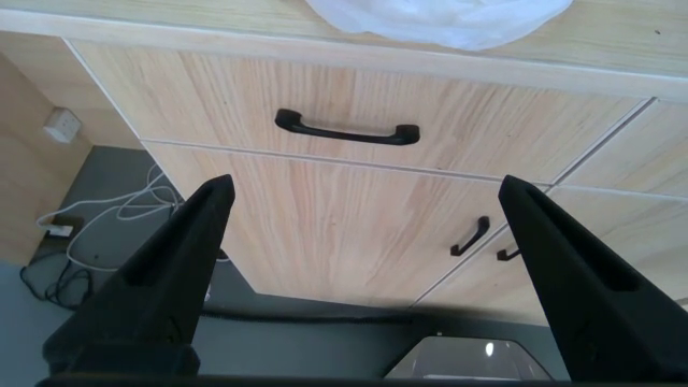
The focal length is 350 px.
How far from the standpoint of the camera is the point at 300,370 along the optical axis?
873 millimetres

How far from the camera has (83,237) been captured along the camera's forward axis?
3.193 feet

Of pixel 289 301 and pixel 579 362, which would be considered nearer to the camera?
pixel 579 362

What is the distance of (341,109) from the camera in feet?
0.944

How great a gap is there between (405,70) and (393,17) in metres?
0.044

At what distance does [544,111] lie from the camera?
0.265 m

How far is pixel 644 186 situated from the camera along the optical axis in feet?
1.109

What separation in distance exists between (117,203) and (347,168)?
0.919m

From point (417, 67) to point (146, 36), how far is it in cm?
18.3

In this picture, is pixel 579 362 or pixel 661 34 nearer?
pixel 579 362

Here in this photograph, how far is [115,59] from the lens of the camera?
0.853 feet

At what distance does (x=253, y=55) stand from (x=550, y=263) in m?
0.223

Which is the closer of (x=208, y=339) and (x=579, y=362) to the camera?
(x=579, y=362)

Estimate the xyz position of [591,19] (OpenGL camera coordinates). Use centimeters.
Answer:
(16.4, 11.5, -23.5)

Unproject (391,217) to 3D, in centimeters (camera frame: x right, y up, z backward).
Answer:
(6.2, -2.7, -44.8)

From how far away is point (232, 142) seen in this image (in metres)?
0.341

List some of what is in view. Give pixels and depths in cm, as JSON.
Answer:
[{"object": "drawer fronts", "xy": [355, 204], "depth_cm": 42.9}]

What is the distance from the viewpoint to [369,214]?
446 mm
